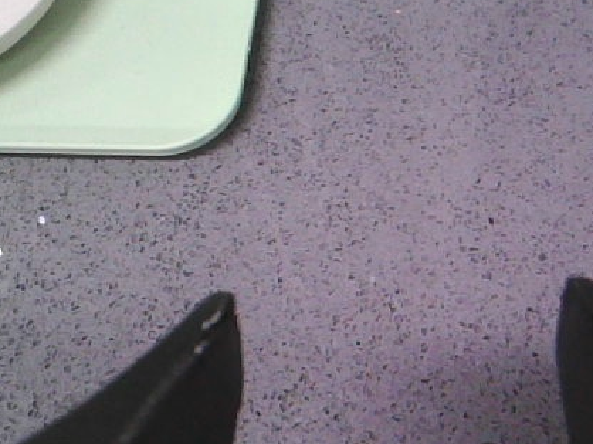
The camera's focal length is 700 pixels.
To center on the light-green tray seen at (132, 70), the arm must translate left.
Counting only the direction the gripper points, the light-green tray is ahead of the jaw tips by 10 inches.
